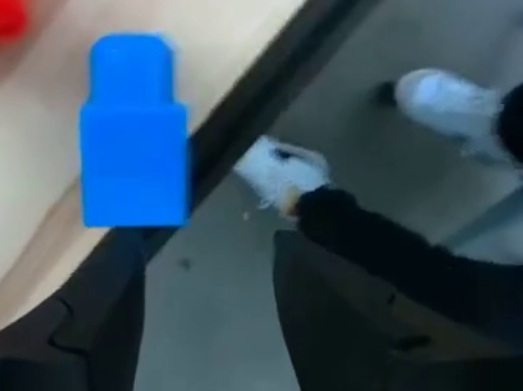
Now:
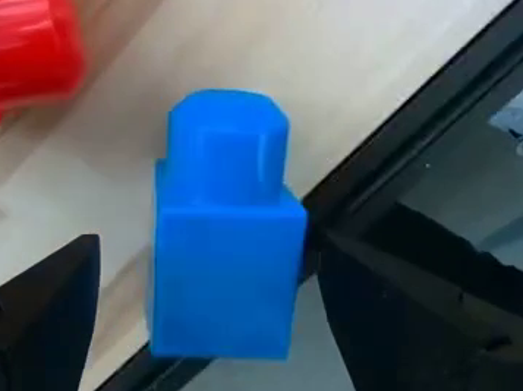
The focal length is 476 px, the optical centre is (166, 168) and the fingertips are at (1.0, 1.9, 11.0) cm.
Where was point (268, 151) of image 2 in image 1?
[159, 67]
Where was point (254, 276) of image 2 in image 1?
[150, 157]
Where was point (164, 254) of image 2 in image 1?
[89, 147]
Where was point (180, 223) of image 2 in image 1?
[99, 122]
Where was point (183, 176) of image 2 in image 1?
[102, 88]
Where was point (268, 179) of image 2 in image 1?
[159, 87]
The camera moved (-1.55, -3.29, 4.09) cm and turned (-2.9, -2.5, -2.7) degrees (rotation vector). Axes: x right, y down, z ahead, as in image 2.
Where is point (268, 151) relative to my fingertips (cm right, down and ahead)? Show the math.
Match in image 1: (159, 67)
Lens distortion: small
With the camera's turn undone = (159, 67) rotated by (2.9, 2.5, 2.7) degrees = (185, 42)
Parallax in y = 42 - 151 = -109 px
Pixels from centre = 42 - 168 = -126 px
Depth = (focal length * move down - pixels from centre * move ahead) / parallax = (476 * (-3.29) - (-126) * 4.09) / (-109) = (-1566.04 - (-515.34)) / (-109) = -1050.7 / (-109) = 9.6 cm
Right of the camera = (x - centre x) * depth / focal length = (268 - 166) * 9.6 / 476 = 2.1 cm
Down from the camera = (y - centre y) * depth / focal length = (151 - 168) * 9.6 / 476 = -0.3 cm
From the fingertips = (right, down, depth) - fingertips = (2.1, -0.3, 9.6) - (1.0, 1.9, 11.0) = (1.1, -2.2, -1.4) cm
Is that point where the fingertips would close? no
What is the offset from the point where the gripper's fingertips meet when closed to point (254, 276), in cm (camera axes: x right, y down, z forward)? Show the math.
Match in image 1: (150, 157)
Lens distortion: small
With the camera's turn undone = (150, 157) rotated by (2.9, 2.5, 2.7) degrees = (172, 133)
Parallax in y = 133 - 276 = -143 px
Pixels from centre = 133 - 168 = -35 px
Depth = (focal length * move down - pixels from centre * move ahead) / parallax = (476 * (-3.29) - (-35) * 4.09) / (-143) = (-1566.04 - (-143.15)) / (-143) = -1422.89 / (-143) = 10.0 cm
Right of the camera = (x - centre x) * depth / focal length = (254 - 166) * 10.0 / 476 = 1.8 cm
Down from the camera = (y - centre y) * depth / focal length = (276 - 168) * 10.0 / 476 = 2.3 cm
From the fingertips = (right, down, depth) - fingertips = (1.8, 2.3, 10.0) - (1.0, 1.9, 11.0) = (0.8, 0.4, -1.0) cm
Is that point where the fingertips would close? yes
